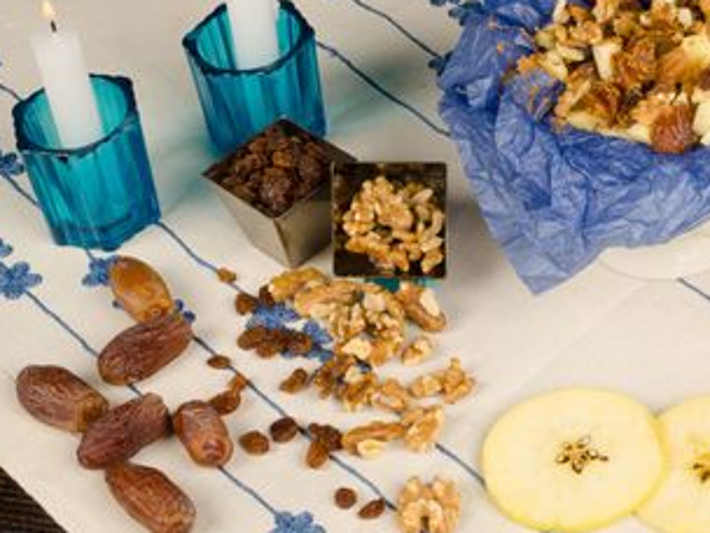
(1) To grasp the blue glass votive holder @ 92,169, what opening width is needed? Roughly is fine. Reply in plain English.
Solution: Measured across, the blue glass votive holder @ 92,169 comes to 2 inches.
(2) Report the longest visible dimension of the blue glass votive holder @ 92,169. Roughly is fine. Reply in plain English.
Solution: The physical length of the blue glass votive holder @ 92,169 comes to roughly 3 inches.
(3) Determine whether the white pillar candle @ 66,82 is narrower than 0.3 inches. Answer yes or no.
Solution: No.
(4) I need the actual distance from the white pillar candle @ 66,82 to the nut pile @ 664,66, not the on-screen one. Roughly is fine. Reply in plain English.
Solution: The nut pile @ 664,66 lies at a distance from the white pillar candle @ 66,82 of about 10 inches.
(5) Range to the white pillar candle @ 66,82? Roughly is fine. Reply in plain English.
Solution: The estimated depth of the white pillar candle @ 66,82 from the camera is 46 inches.
